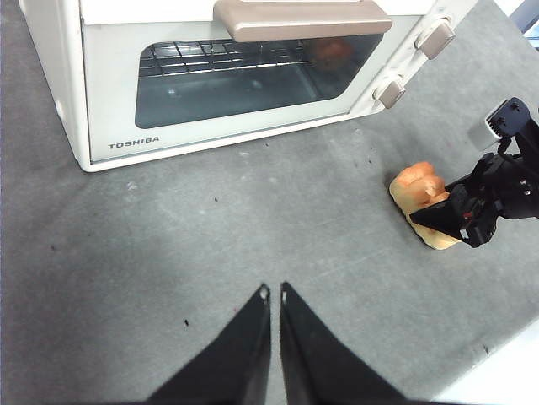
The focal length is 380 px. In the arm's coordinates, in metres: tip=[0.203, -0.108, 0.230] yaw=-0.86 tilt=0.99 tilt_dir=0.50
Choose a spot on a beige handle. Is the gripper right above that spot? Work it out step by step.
Beige handle: at (249, 20)
Going straight down, the gripper lands at: (193, 384)
Gap right in the picture ≈ -0.014 m (as if seen from straight overhead; perspective puts the point's pixel right of the landing spot)
Gap up in the picture ≈ 0.162 m
Picture right, in the arm's axes = (cos(yaw), sin(yaw)) = (cos(-0.86), sin(-0.86)) = (0.652, -0.758)
Picture up, in the arm's axes = (-sin(yaw), cos(yaw)) = (0.758, 0.652)
Move = gap right × picture right + gap up × picture up = -0.014 × (0.652, -0.758) + 0.162 × (0.758, 0.652) = (0.114, 0.116) m
Target = tip + move = (0.203, -0.108) + (0.114, 0.116) = (0.317, 0.008) m
Distance to move = √(0.114² + 0.116²) = 0.163 m
Lined up (within 0.02 m)? 0.163 ≥ 0.02, so no
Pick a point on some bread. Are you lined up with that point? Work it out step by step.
Bread: at (416, 189)
Going straight down, the gripper lands at: (193, 384)
Gap right in the picture ≈ 0.229 m
Gap up in the picture ≈ 0.212 m
Picture right, in the arm's axes = (cos(yaw), sin(yaw)) = (cos(-0.86), sin(-0.86)) = (0.652, -0.758)
Picture up, in the arm's axes = (-sin(yaw), cos(yaw)) = (0.758, 0.652)
Move = gap right × picture right + gap up × picture up = 0.229 × (0.652, -0.758) + 0.212 × (0.758, 0.652) = (0.310, -0.035) m
Target = tip + move = (0.203, -0.108) + (0.310, -0.035) = (0.513, -0.143) m
Distance to move = √(0.310² + (-0.035)²) = 0.312 m
Lined up (within 0.02 m)? 0.312 ≥ 0.02, so no
